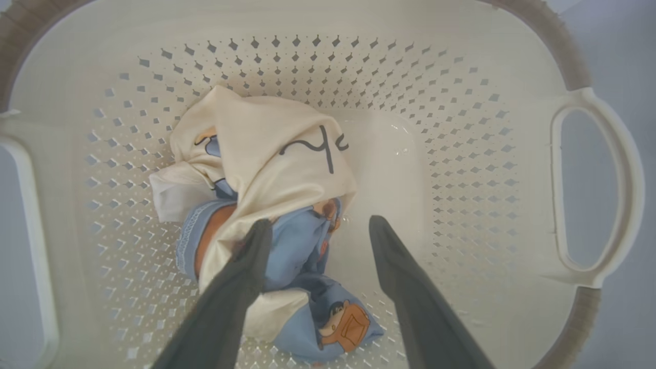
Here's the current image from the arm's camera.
Operator: distance from camera to the surface at [417, 193]? Roughly is fine.
Robot: 0.26 metres
Operator: distance from camera to the surface at [418, 128]? Roughly is fine.
Robot: 0.24 metres
Operator: distance from camera to the surface at [550, 101]? Roughly is fine.
Robot: 0.15 metres
